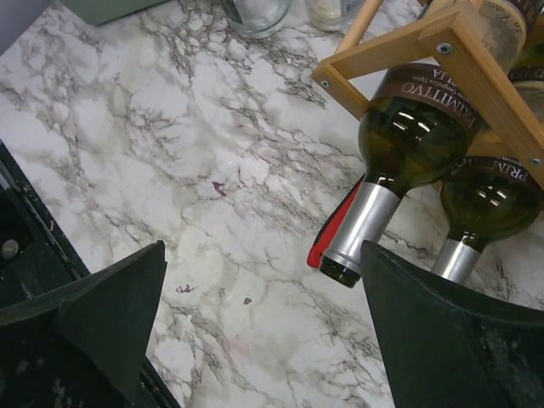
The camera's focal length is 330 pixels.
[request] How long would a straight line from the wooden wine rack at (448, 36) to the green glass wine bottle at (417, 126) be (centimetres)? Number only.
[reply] 5.9
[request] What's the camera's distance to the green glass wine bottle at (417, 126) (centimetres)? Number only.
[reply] 20.5
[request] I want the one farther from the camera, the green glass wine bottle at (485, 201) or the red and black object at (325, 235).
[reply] red and black object
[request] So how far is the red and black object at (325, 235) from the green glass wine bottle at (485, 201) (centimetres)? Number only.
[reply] 15.8
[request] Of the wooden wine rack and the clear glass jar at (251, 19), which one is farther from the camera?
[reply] clear glass jar
